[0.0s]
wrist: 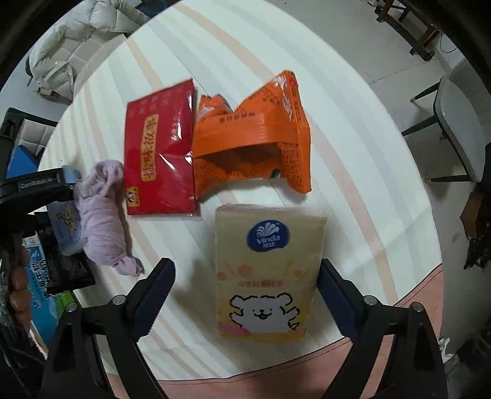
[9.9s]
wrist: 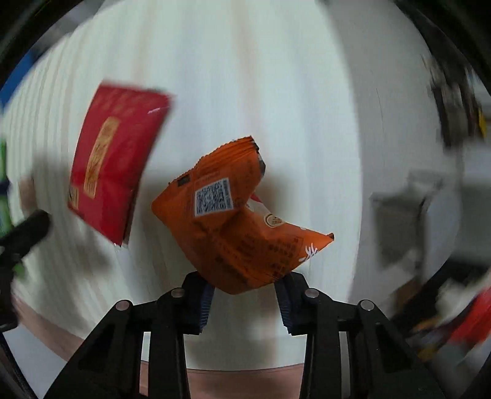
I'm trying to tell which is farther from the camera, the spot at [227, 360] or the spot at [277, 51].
the spot at [227, 360]
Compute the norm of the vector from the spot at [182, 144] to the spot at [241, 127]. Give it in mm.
about 37 mm
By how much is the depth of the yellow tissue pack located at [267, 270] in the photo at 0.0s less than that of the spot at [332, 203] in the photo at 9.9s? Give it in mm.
24 mm
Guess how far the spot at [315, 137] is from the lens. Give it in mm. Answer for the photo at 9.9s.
about 106 mm
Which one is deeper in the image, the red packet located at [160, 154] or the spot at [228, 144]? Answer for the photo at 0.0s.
the red packet located at [160, 154]
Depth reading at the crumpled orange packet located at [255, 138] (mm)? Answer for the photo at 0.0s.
about 90 mm
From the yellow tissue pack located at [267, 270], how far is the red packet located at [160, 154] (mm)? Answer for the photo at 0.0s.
about 107 mm
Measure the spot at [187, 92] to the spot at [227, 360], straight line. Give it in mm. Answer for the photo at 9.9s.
about 239 mm
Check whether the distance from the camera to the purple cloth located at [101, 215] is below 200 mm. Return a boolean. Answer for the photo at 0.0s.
true
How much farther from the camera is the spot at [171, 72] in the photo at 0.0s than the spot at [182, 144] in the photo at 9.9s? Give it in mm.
25 mm
